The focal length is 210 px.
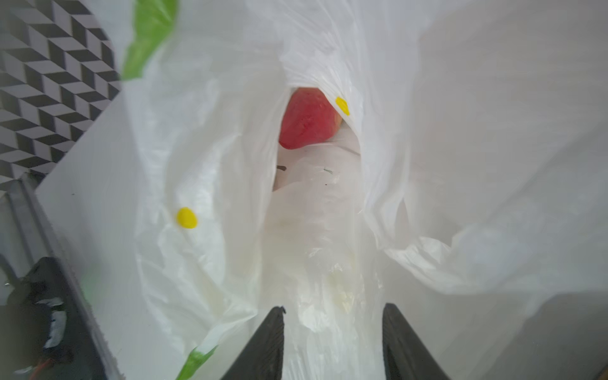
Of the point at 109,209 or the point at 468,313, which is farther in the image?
the point at 109,209

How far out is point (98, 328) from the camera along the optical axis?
9.05 inches

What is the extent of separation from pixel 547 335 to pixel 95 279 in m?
0.431

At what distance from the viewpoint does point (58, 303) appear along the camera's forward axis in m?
0.241

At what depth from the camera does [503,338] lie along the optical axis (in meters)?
0.149

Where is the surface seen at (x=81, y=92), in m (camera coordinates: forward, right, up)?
(0.368, -0.395, 0.163)

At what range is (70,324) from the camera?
9.26 inches

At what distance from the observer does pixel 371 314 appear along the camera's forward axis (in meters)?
0.172

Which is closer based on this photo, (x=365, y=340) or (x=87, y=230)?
(x=365, y=340)

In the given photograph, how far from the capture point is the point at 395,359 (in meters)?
0.073

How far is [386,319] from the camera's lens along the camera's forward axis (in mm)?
83

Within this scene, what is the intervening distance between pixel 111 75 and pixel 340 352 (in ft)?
1.752

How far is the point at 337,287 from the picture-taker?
184mm

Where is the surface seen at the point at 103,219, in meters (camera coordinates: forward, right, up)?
(0.281, -0.272, -0.032)

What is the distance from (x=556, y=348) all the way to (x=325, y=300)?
15.8cm

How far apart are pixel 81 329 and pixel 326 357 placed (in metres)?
0.269

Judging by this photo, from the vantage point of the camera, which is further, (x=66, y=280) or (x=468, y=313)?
(x=66, y=280)

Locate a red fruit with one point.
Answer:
[306, 122]
